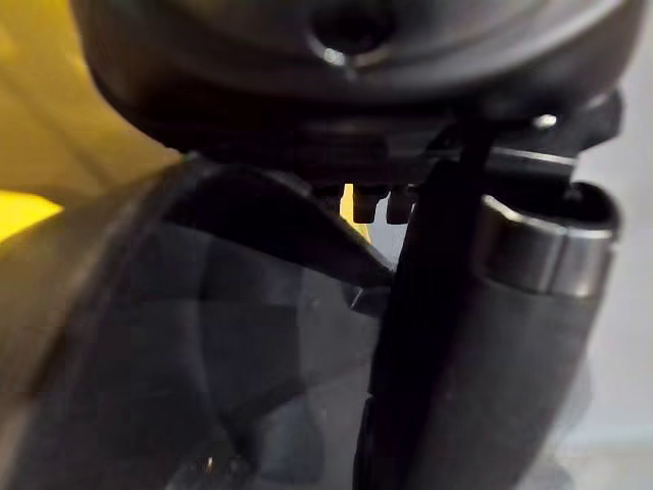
For this image, determine the depth of the spot at pixel 341,63. I need it in metres. about 0.042 m
For this image, determine the depth of the spot at pixel 99,353. I need it in metres. about 0.095 m
For this image, determine the depth of the spot at pixel 568,314. I need it in metres. about 0.048 m
For this image, determine the depth of the spot at pixel 217,291. I need it in metres. about 0.136 m
